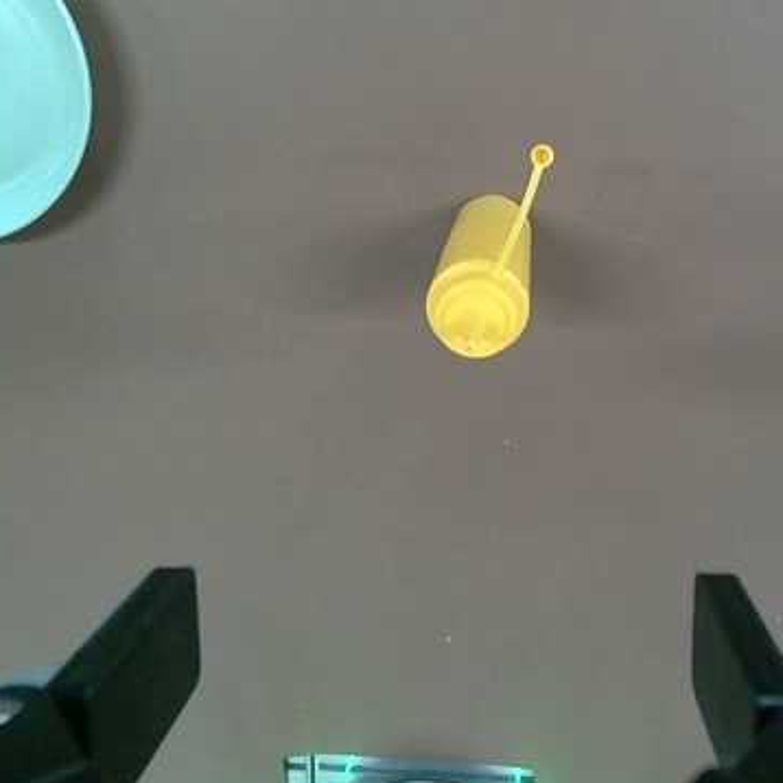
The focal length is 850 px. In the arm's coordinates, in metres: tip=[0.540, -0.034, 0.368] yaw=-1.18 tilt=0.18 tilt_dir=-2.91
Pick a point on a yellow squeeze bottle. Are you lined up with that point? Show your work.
Yellow squeeze bottle: at (482, 289)
Spot straight below the gripper: (492, 279)
Error right in the picture ≈ -0.004 m
Error up in the picture ≈ -0.004 m
Picture right, in the arm's axes = (cos(yaw), sin(yaw)) = (cos(-1.18), sin(-1.18)) = (0.381, -0.925)
Picture up, in the arm's axes = (-sin(yaw), cos(yaw)) = (0.925, 0.381)
Move = error right × picture right + error up × picture up = -0.004 × (0.381, -0.925) + (-0.004) × (0.925, 0.381) = (-0.005, 0.002) m
Goal = tip + move = (0.540, -0.034) + (-0.005, 0.002) = (0.535, -0.032) m
Length of the move = √((-0.005)² + 0.002²) = 0.005 m
Lined up (within 0.02 m)? 0.005 < 0.02, so yes
